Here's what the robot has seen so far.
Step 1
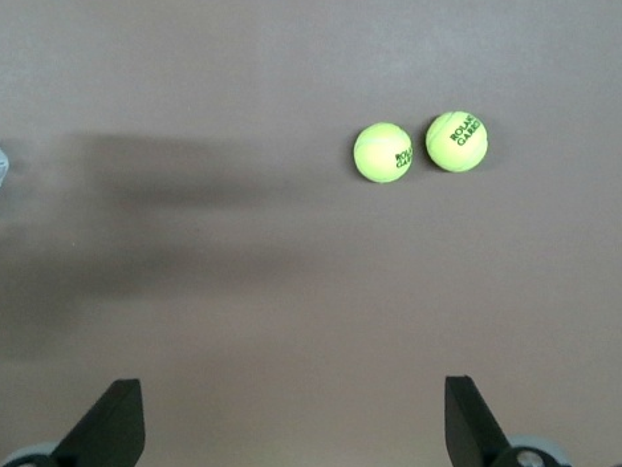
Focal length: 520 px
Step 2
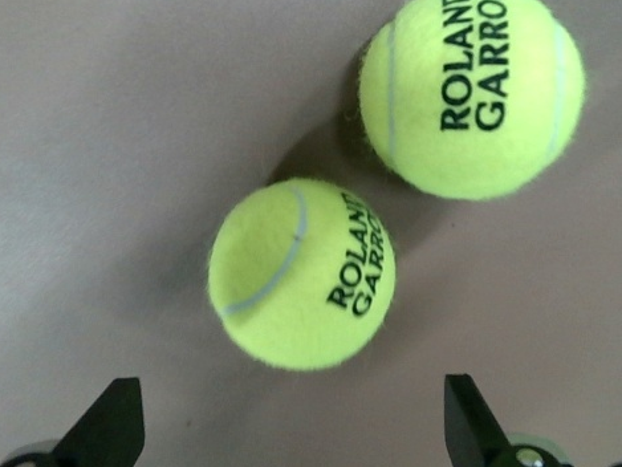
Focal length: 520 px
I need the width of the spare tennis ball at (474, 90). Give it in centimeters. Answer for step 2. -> 6.5
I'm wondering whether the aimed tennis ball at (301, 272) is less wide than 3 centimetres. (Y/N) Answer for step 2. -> N.
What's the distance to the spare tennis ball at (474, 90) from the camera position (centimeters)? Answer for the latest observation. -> 14.1
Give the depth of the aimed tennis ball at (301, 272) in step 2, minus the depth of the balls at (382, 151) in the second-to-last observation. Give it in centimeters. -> -40.5
